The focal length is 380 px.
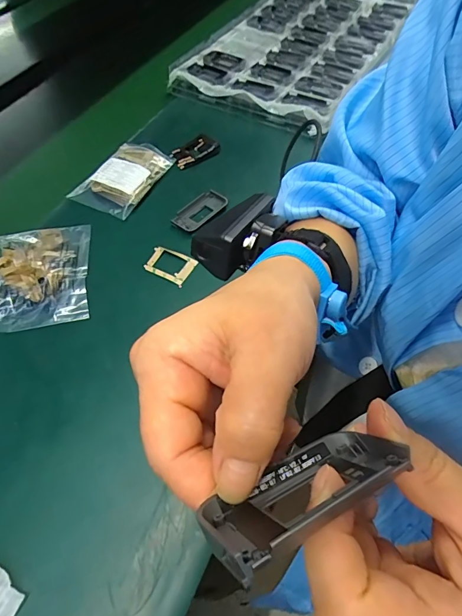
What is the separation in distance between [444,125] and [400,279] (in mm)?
96

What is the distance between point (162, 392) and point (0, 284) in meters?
0.349

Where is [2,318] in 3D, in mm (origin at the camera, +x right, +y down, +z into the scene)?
(-235, 11, 388)

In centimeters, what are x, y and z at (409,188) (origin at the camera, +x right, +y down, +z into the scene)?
(12.4, -8.3, 26.3)

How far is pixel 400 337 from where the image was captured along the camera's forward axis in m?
0.250

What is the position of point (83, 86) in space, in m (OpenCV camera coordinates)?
(-0.334, -0.500, 0.856)

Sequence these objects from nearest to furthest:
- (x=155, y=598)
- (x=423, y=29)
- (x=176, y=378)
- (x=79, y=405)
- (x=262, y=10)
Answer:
(x=176, y=378) < (x=423, y=29) < (x=155, y=598) < (x=79, y=405) < (x=262, y=10)

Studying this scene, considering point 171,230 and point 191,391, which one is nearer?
point 191,391

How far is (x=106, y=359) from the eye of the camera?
0.376 metres

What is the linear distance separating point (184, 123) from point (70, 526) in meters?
0.547

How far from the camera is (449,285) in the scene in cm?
21.4

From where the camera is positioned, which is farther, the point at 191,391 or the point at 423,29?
the point at 423,29

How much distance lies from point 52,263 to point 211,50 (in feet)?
1.724

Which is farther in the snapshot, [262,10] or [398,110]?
[262,10]

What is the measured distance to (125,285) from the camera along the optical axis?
42.8 cm

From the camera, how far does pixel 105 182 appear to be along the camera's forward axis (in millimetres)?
500

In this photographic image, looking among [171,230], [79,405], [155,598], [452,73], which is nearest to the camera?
[452,73]

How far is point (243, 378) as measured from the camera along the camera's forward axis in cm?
13.3

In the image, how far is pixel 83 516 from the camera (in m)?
0.299

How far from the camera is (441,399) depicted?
0.735 feet

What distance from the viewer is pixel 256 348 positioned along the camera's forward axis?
138 millimetres

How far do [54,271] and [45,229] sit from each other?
83 mm
